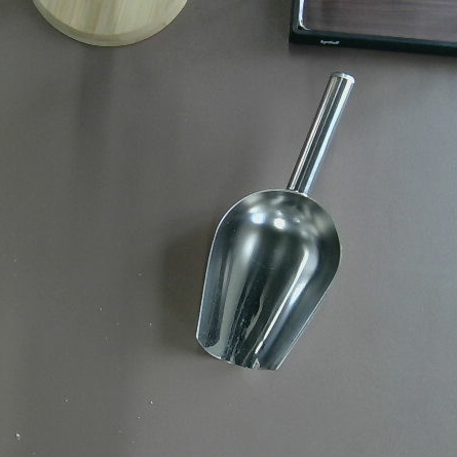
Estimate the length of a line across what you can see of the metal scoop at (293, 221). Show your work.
True span: about 7.8 cm
Endpoints: (246, 198), (339, 244)
Span in pixels = sqrt((339 - 246)^2 + (244 - 198)^2) = 104 px
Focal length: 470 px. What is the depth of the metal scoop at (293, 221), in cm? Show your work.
Distance from the camera = focal length * true span / span in pixels = 470 * 7.8 / 104 = 35.2 cm
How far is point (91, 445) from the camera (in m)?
0.39
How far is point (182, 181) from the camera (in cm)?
40.0
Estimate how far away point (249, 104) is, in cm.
40.4
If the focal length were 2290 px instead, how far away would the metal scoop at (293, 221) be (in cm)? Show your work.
Distance from the camera = focal length * true span / span in pixels = 2290 * 7.8 / 104 = 171.8 cm
